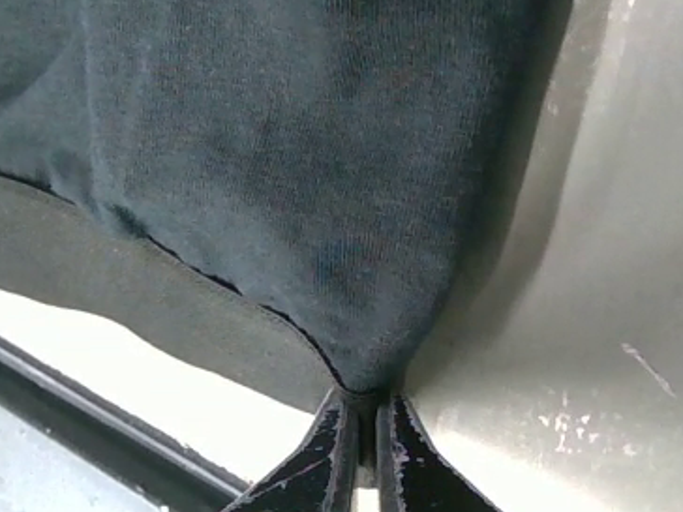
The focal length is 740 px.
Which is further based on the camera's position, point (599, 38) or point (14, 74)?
point (14, 74)

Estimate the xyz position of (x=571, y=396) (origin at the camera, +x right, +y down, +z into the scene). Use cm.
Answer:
(4.0, 2.5, 12.5)

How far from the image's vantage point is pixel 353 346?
137 millimetres

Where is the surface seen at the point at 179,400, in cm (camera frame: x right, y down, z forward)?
(-4.5, 4.0, 20.5)

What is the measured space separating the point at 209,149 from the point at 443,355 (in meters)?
0.057

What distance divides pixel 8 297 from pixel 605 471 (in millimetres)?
188

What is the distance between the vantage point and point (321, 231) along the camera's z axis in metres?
0.129

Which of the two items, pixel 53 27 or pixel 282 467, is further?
pixel 53 27

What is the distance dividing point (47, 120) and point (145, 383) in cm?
8.0

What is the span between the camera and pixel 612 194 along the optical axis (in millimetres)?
104

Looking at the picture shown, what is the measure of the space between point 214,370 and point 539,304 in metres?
0.094

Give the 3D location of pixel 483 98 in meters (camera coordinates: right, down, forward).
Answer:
(0.020, -0.022, 0.103)

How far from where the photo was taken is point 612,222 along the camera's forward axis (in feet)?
0.349

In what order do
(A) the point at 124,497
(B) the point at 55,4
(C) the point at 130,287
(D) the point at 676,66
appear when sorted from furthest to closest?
(A) the point at 124,497 > (C) the point at 130,287 > (B) the point at 55,4 > (D) the point at 676,66

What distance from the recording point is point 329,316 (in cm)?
13.6

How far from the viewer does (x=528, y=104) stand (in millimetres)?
104

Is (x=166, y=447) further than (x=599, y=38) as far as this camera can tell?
Yes

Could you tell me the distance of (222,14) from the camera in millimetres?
121

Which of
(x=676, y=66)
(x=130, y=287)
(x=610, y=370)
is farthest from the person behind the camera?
(x=130, y=287)

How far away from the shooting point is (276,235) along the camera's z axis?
13.4cm

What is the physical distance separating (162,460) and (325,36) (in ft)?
0.625

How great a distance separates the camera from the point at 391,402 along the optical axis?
0.428 feet

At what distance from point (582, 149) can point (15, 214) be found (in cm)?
14.9
